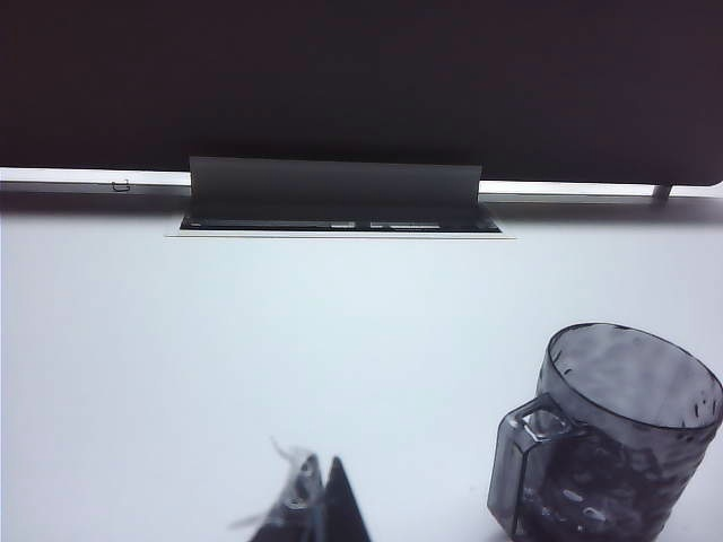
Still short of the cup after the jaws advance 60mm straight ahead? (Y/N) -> Y
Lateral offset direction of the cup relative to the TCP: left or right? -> right
